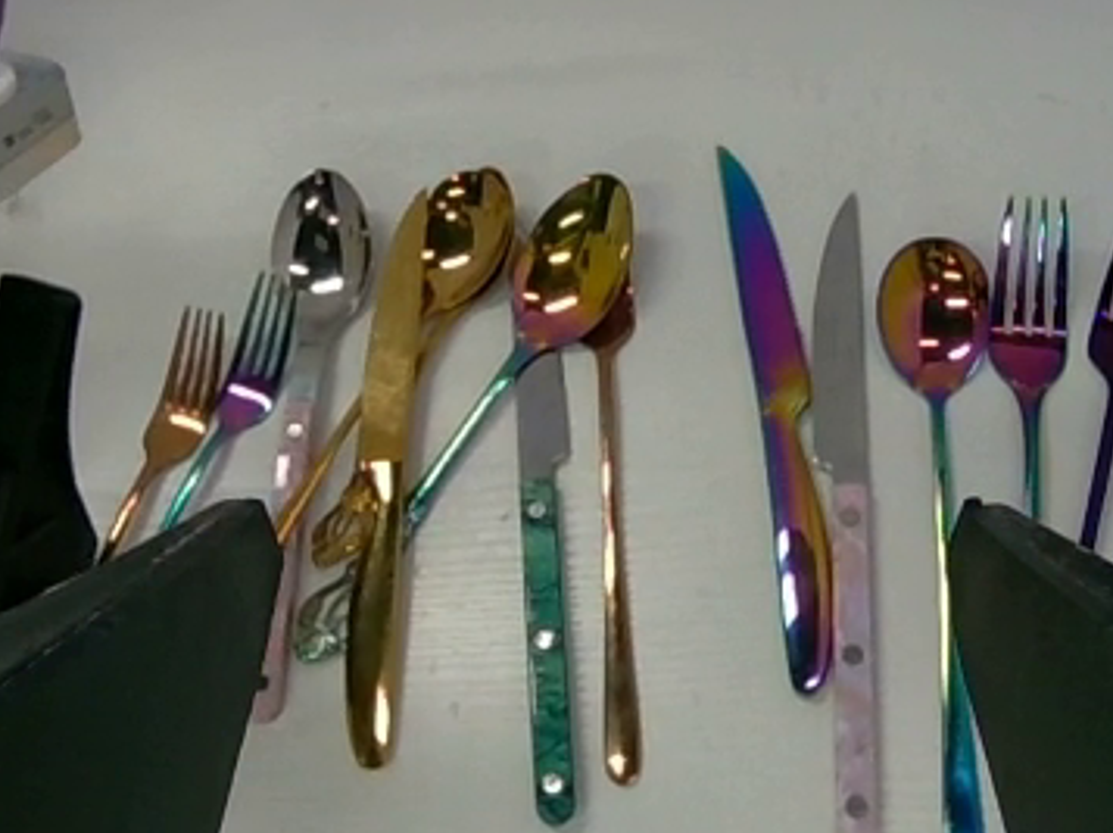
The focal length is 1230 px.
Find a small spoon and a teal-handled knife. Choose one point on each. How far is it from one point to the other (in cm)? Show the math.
Small spoon: pixel (930, 291), depth ≈ 42.2 cm
Teal-handled knife: pixel (540, 391), depth ≈ 45.0 cm
Difference across the image ≈ 14.0 cm
Depth difference = 45.0 - 42.2 = 2.8 cm
Distance = √(difference across the image² + depth difference²) = √(14.0² + 2.8²) = 14.3 cm
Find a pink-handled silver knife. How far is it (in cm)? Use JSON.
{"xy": [840, 416], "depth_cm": 42.8}
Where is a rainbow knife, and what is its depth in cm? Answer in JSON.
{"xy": [777, 347], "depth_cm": 44.1}
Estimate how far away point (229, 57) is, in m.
0.55
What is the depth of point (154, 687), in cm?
11.3
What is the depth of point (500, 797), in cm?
38.9
